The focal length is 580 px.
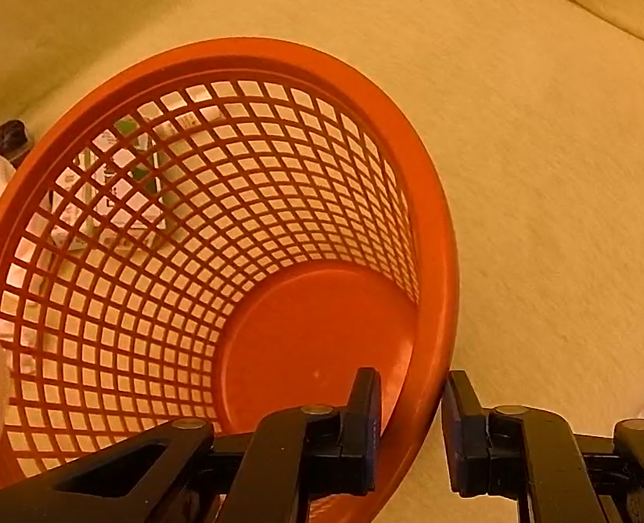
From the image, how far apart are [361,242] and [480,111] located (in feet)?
0.73

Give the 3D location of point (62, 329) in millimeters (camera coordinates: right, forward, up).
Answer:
(-101, 209, -26)

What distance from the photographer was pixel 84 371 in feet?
0.74

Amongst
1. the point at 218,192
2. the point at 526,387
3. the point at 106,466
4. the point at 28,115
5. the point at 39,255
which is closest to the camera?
the point at 106,466

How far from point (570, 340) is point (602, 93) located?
21.2 centimetres

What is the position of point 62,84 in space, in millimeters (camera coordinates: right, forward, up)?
(-271, 540, 176)

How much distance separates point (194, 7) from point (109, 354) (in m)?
0.44

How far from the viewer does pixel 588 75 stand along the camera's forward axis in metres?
0.43

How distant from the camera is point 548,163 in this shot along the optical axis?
400 millimetres

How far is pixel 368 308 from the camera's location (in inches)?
11.24

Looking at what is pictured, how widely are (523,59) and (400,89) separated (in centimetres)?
10.8

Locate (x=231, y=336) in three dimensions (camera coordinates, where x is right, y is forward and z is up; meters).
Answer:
(-0.046, 0.289, -0.037)

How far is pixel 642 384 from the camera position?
0.34 m

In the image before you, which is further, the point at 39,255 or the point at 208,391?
the point at 208,391

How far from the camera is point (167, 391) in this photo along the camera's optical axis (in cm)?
25.7

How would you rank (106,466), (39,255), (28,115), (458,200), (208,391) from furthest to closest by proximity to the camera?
(28,115) > (458,200) > (208,391) > (39,255) > (106,466)

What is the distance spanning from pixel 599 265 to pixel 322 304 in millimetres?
200

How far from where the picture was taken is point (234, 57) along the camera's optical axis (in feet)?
0.61

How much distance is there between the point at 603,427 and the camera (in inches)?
13.02

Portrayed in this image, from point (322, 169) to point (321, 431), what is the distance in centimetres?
14.7

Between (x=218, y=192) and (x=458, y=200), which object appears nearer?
(x=218, y=192)

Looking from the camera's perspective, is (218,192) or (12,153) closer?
(218,192)

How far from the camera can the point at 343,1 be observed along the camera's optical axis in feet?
1.69
